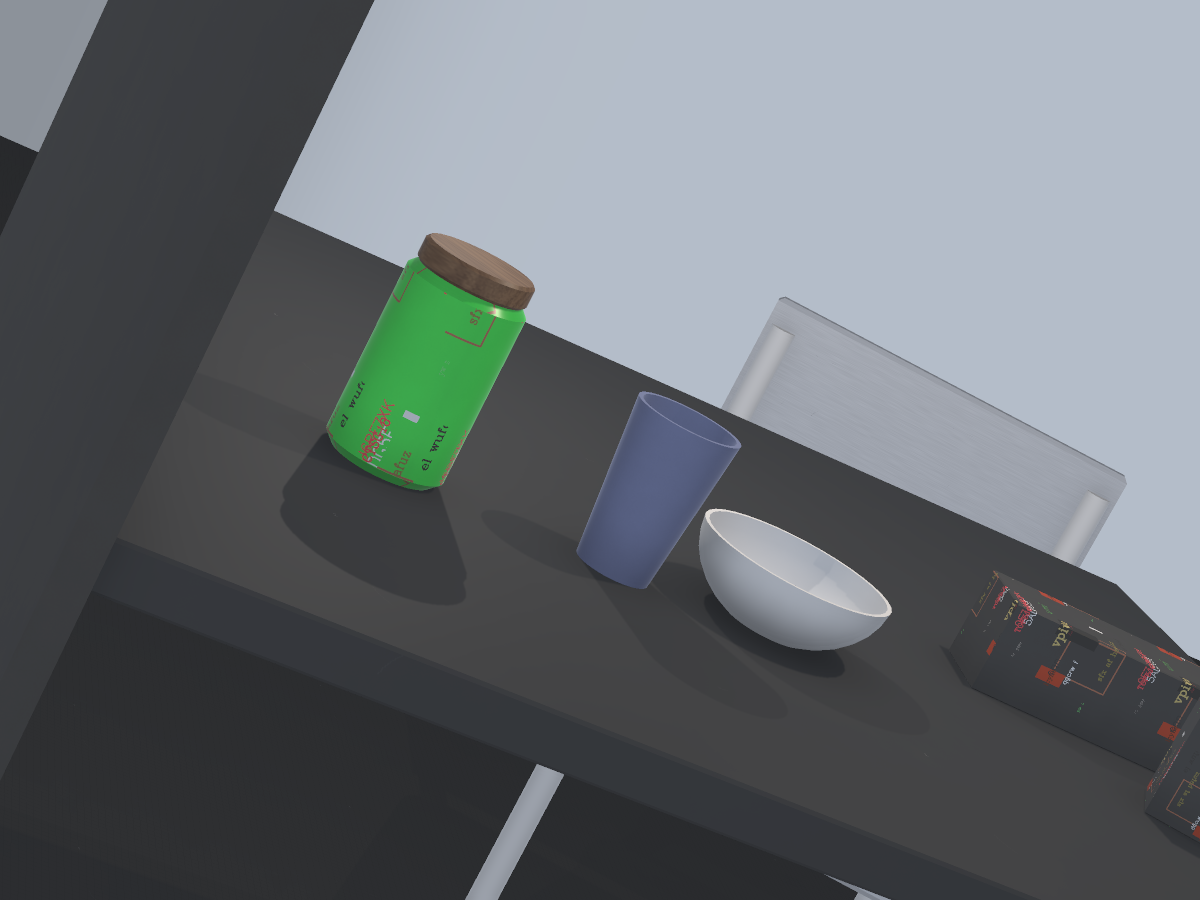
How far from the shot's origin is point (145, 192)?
1427 mm

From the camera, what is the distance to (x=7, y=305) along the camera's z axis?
1.830 metres

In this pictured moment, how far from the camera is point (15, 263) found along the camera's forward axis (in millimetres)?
1890

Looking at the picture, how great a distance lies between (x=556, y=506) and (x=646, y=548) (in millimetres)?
117

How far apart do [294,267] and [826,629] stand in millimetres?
559

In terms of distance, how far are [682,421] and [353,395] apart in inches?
8.11

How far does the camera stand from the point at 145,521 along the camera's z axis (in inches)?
49.97

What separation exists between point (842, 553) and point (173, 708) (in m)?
1.561

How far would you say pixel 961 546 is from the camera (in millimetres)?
2179

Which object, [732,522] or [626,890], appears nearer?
[732,522]

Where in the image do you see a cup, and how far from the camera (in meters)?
[653, 488], 1.553 meters

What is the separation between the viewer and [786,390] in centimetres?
285.4

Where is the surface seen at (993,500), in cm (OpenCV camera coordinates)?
(42.3, 5.4, 284.4)

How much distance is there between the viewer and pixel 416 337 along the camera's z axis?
1511mm

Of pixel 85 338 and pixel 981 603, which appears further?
pixel 981 603

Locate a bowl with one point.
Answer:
(780, 599)

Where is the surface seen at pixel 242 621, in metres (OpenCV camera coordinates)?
(-0.169, 0.081, 1.254)

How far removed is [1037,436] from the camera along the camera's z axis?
2.827m

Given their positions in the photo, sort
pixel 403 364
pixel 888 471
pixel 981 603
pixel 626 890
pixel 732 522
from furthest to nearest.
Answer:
pixel 626 890 > pixel 888 471 > pixel 981 603 > pixel 732 522 > pixel 403 364
